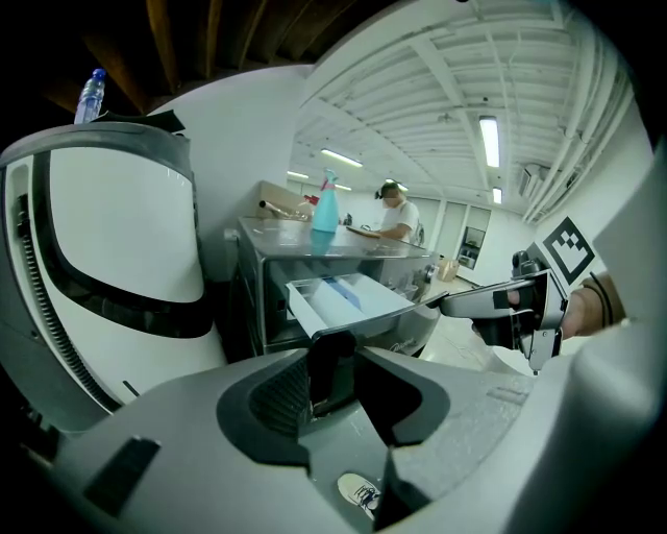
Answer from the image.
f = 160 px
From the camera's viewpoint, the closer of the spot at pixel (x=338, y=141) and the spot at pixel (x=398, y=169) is the spot at pixel (x=338, y=141).
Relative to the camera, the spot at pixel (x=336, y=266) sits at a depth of 0.23 m.
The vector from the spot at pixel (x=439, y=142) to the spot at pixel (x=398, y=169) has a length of 1.82 m.
